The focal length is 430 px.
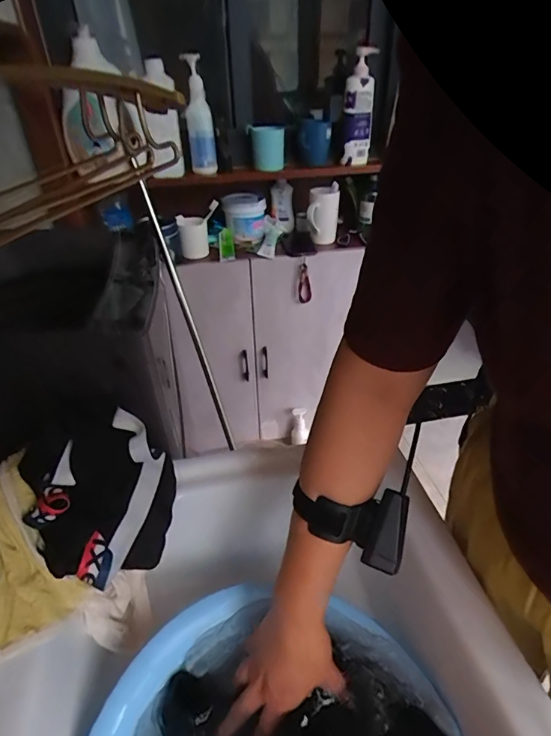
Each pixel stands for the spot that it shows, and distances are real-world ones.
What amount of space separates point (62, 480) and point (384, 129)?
3.714ft

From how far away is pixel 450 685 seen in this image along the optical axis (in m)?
0.439

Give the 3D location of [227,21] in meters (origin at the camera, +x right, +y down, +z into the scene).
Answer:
(-0.108, -0.784, 0.980)

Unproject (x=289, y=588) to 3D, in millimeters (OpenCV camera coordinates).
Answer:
(13, 202, 396)

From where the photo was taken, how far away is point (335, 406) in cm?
39.1

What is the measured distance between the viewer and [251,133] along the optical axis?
1058 mm

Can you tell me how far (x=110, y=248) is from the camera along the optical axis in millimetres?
998

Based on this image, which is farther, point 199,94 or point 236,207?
point 236,207

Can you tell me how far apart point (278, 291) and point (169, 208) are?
1.220 ft

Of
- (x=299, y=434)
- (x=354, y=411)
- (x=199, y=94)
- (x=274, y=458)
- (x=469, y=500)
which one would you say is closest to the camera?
(x=354, y=411)

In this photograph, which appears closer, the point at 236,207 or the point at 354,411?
the point at 354,411

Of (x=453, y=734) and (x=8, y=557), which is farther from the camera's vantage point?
(x=8, y=557)

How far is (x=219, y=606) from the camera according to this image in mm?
497

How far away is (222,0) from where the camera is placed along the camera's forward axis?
959 mm

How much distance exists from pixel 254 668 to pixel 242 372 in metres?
0.995

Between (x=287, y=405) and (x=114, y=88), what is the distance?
3.978 feet

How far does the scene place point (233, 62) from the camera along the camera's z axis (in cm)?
103.3

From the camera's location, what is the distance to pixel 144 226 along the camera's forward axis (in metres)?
1.091

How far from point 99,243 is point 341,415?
0.775 m

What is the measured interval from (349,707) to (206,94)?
1174 millimetres

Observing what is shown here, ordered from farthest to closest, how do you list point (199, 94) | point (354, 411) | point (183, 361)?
point (183, 361) → point (199, 94) → point (354, 411)

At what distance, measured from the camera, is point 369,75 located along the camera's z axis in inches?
41.68

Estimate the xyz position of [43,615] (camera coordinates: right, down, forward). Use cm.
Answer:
(-22.7, 24.1, 42.2)
